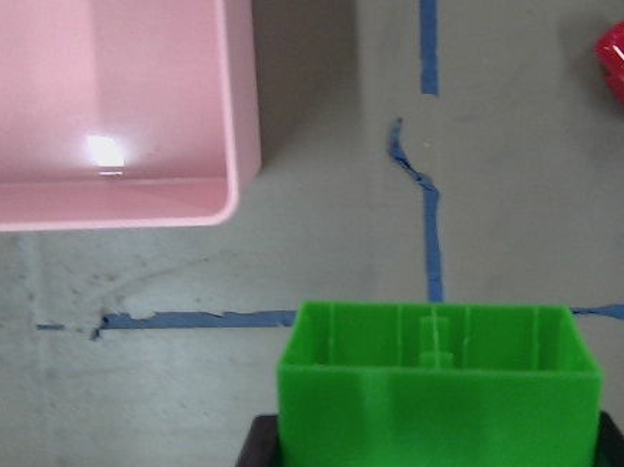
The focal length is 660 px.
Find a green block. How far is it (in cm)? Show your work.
Pixel: (449, 417)
Edges: (279, 424), (597, 424)
Apparent span = 597 - 279 = 318 px
True span ≈ 6.4 cm
Depth = focal length · true span / apparent span = 660 · 6.4 / 318 = 13.3 cm
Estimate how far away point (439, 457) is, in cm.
13.5
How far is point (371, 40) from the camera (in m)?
0.388
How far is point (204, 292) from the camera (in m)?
0.412
